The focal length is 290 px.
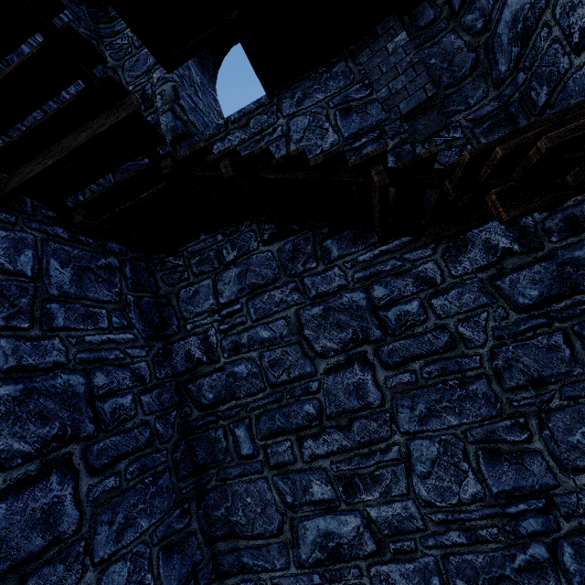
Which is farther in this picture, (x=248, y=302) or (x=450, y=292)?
(x=248, y=302)

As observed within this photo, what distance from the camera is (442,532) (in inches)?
139

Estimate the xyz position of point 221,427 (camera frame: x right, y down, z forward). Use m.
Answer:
(-1.10, 2.09, 4.53)

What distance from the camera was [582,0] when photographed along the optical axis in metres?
2.51

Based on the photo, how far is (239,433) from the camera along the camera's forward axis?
14.5 feet

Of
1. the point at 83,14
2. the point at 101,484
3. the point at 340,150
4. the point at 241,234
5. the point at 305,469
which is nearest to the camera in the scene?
the point at 340,150

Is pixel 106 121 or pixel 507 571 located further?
pixel 507 571

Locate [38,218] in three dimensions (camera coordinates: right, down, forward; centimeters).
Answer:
(-322, -93, 371)

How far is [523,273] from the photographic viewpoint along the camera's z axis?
11.8 feet

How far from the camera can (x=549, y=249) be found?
3.54 meters

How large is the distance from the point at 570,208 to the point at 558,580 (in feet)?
13.5

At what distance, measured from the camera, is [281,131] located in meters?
4.82

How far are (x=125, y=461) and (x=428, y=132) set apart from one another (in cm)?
587

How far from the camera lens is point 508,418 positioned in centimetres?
347

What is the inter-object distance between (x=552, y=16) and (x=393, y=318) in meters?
3.43

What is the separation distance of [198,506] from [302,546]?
157 centimetres

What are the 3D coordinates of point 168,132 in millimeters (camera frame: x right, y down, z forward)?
(-2246, -2909, 5305)

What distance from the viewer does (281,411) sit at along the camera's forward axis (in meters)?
4.28

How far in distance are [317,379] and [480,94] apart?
4.47 m

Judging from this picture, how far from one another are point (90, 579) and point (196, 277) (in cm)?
374

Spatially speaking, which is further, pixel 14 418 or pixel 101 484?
pixel 101 484

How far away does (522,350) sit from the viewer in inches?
138

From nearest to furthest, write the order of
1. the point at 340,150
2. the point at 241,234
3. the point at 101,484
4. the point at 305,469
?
the point at 340,150
the point at 101,484
the point at 305,469
the point at 241,234
